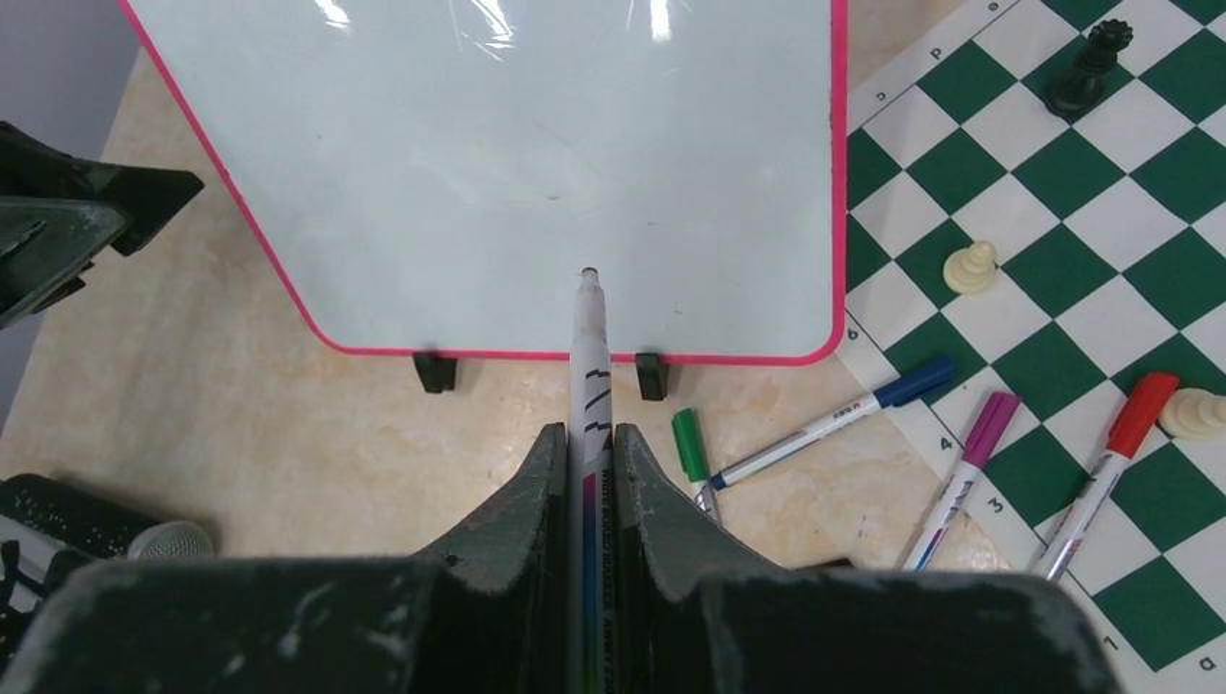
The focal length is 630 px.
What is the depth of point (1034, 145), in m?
0.331
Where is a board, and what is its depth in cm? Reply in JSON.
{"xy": [1092, 194], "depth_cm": 31.8}
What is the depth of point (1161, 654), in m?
0.281
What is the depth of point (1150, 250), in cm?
30.5
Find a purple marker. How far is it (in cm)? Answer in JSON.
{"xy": [1002, 401], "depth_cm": 30.8}
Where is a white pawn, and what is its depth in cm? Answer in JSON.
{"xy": [972, 260], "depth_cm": 30.2}
